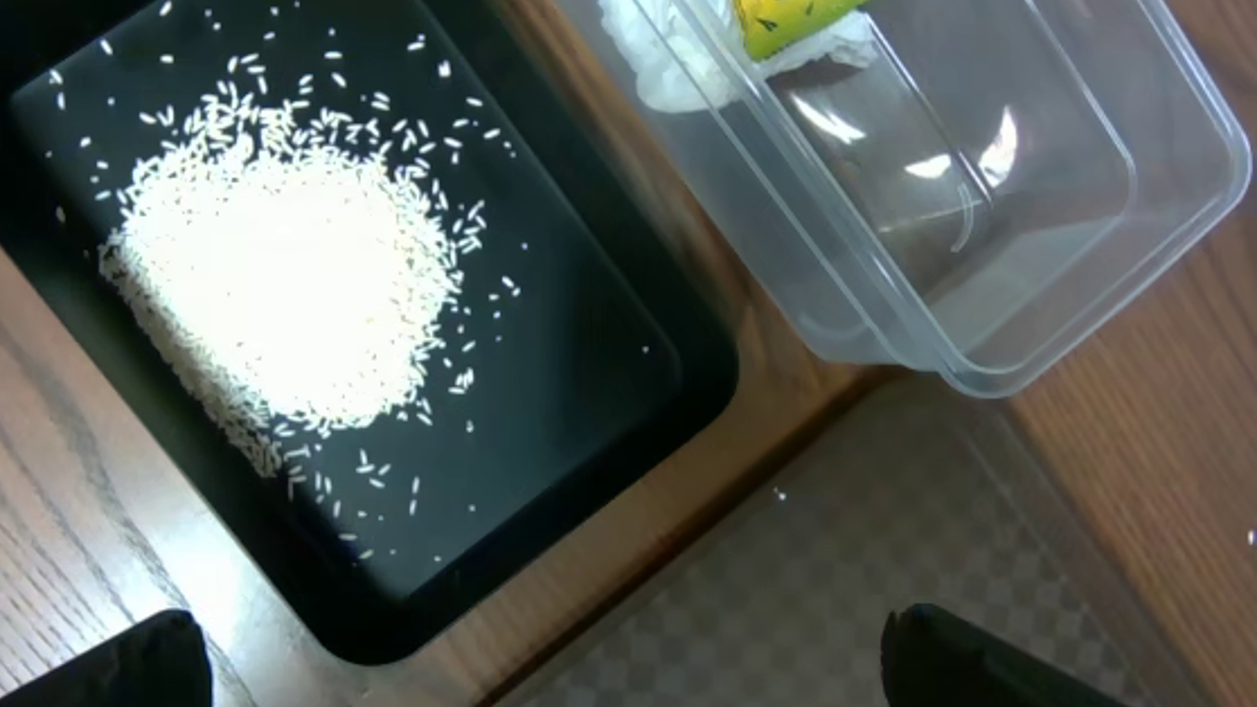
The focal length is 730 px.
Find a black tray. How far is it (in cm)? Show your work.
Pixel: (609, 368)
Edge pixels: (113, 381), (520, 54)
Size in pixels = √((520 - 113)² + (381 - 54)²) = 522 px
True size ≈ 20.4 cm
Depth = focal length × true size / size in pixels = 730 × 20.4 / 522 = 28.5 cm
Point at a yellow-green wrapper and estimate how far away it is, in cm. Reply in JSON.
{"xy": [785, 23], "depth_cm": 27.4}
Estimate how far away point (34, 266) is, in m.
0.267
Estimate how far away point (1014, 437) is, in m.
0.334
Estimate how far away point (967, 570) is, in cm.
33.0
